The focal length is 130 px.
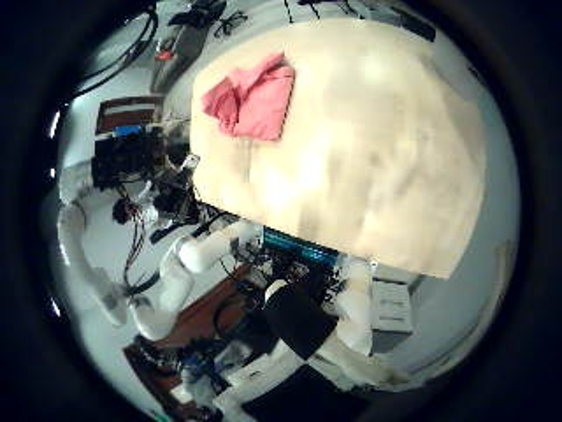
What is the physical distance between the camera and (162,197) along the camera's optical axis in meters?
0.21

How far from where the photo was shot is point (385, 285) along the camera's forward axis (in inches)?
33.28

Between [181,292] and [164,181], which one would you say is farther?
[181,292]

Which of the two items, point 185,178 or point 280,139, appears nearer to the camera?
point 185,178

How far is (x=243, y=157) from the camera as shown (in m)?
0.45

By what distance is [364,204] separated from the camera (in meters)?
0.29

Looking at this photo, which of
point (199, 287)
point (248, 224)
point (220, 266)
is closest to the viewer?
point (248, 224)

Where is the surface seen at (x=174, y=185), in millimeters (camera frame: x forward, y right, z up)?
(217, -200, 43)

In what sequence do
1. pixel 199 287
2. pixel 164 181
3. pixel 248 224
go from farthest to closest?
pixel 199 287 > pixel 248 224 > pixel 164 181

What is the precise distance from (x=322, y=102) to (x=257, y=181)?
0.31 metres

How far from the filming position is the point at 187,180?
0.766 ft

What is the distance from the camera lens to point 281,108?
305 millimetres

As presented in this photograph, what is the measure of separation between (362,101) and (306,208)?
12.70 inches

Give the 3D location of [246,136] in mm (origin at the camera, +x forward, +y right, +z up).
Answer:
(371, -92, 218)

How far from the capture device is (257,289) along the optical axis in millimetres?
320

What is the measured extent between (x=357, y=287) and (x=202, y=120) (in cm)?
86.5

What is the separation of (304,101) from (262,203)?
0.35 meters

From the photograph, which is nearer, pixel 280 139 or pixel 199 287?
pixel 280 139

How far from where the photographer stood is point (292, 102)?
1.004ft

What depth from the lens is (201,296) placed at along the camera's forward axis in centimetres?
121.1

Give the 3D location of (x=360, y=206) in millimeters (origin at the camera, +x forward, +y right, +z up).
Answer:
(300, 213, 2)

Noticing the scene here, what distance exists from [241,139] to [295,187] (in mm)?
264

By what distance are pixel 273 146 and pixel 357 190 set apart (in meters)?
0.27
